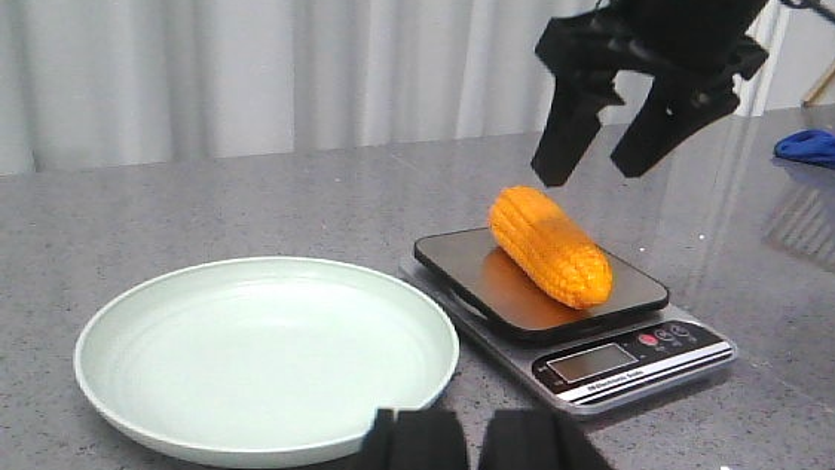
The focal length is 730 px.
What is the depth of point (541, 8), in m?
0.85
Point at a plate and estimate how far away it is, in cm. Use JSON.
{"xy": [262, 362], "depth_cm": 41.4}
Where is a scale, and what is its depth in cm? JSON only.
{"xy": [635, 347], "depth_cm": 43.8}
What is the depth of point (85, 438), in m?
0.35
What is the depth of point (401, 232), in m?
0.61
